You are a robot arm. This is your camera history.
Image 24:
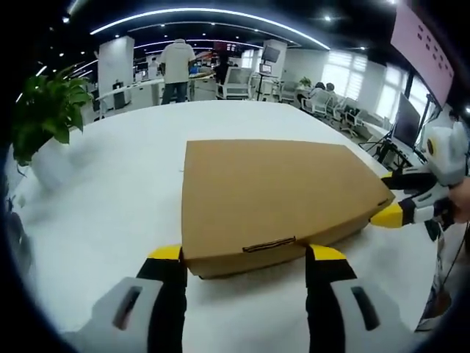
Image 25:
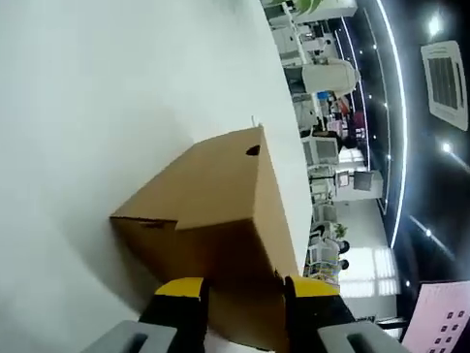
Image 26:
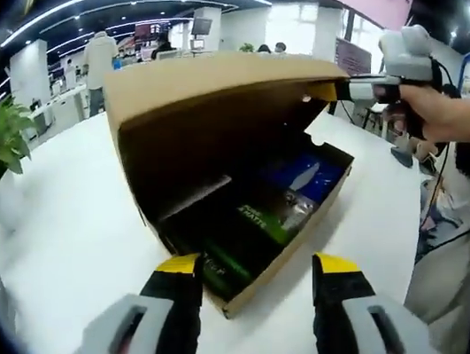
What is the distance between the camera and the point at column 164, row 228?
Roughly 0.19 m.
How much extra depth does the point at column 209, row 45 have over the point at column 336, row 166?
Roughly 4.90 m.
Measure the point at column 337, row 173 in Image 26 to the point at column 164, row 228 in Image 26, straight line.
Roughly 0.27 m.
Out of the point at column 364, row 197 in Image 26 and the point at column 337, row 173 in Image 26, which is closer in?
The point at column 337, row 173 in Image 26.
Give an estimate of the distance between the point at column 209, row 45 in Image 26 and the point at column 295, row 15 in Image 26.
Roughly 3.04 m.
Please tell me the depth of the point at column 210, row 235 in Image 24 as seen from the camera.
Roughly 0.10 m.
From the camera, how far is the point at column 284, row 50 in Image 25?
Roughly 2.53 m.
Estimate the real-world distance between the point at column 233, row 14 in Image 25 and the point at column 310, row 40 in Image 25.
Roughly 5.39 m.
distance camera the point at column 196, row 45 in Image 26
Roughly 2.90 m.
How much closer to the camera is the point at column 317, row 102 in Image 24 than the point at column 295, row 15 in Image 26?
0.58 m.
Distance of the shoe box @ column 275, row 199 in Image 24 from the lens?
Roughly 0.13 m.
